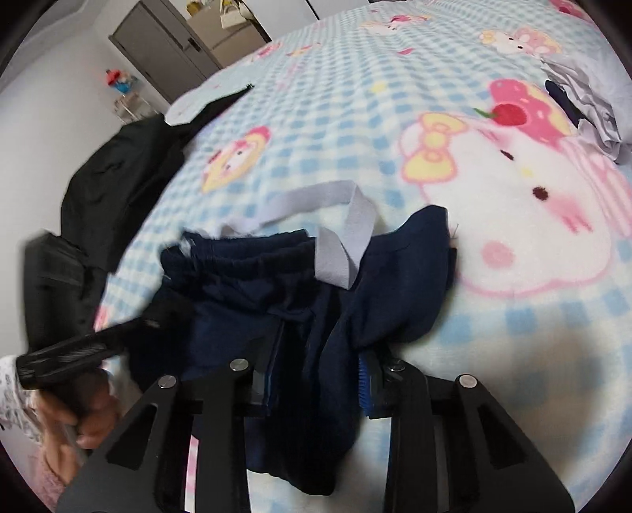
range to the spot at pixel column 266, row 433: 86 mm.
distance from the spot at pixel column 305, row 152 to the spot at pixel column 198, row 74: 2728 mm.
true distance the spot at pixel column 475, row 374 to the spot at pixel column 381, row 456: 48 mm.
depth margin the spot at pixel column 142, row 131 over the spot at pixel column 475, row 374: 274 mm.
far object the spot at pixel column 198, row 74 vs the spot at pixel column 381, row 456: The spot at pixel column 198, row 74.
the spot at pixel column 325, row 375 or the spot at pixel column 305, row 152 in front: The spot at pixel column 325, row 375.
